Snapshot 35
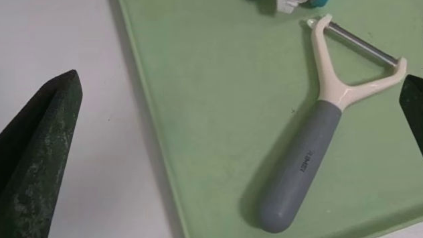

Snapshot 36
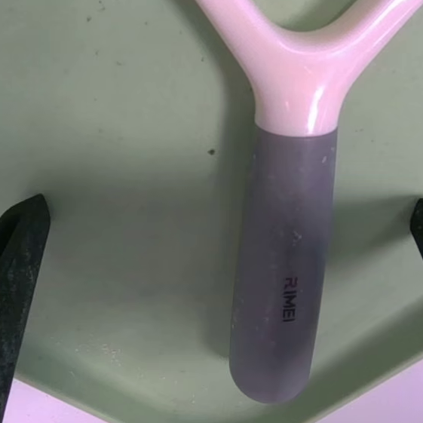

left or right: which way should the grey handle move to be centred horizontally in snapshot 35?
left

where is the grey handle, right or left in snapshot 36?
right

